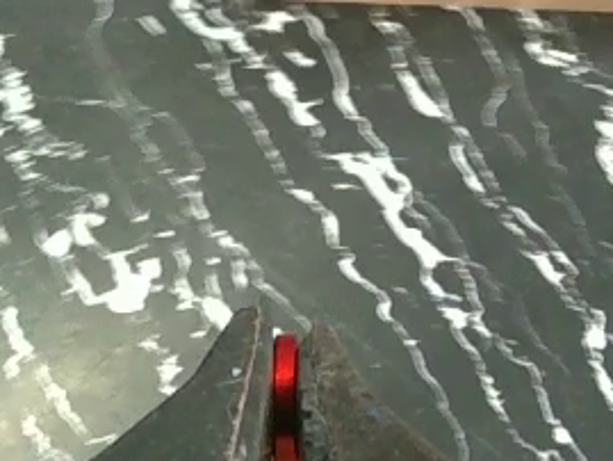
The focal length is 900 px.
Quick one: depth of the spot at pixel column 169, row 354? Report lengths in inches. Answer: 12
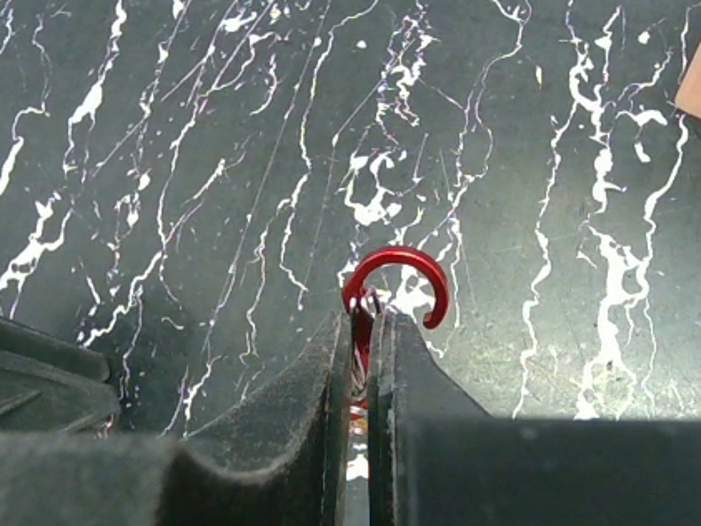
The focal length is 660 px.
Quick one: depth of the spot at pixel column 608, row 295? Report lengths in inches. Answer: 12
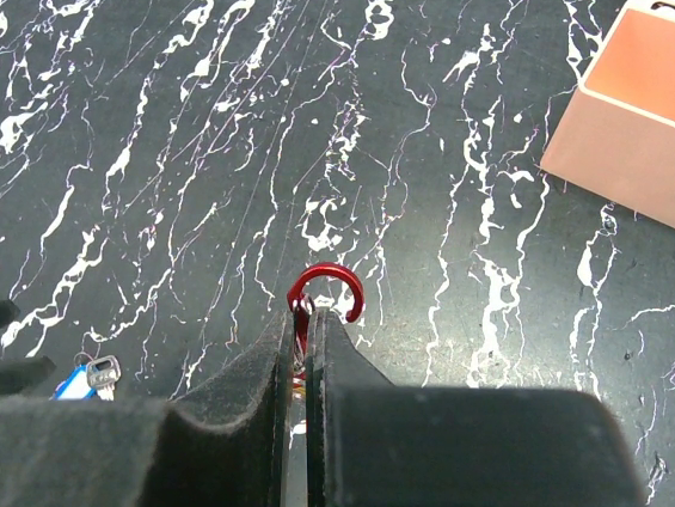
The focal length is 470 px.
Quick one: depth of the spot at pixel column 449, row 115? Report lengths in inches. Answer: 14
